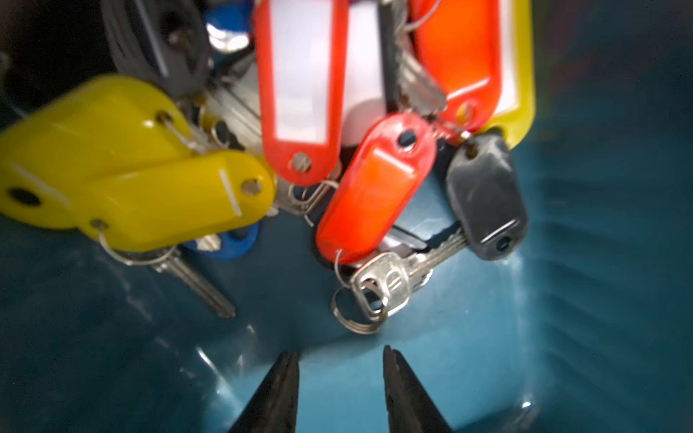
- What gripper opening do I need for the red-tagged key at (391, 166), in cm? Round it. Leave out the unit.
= 2
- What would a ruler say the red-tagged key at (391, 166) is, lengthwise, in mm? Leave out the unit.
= 47
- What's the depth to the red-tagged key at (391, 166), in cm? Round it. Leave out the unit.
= 6
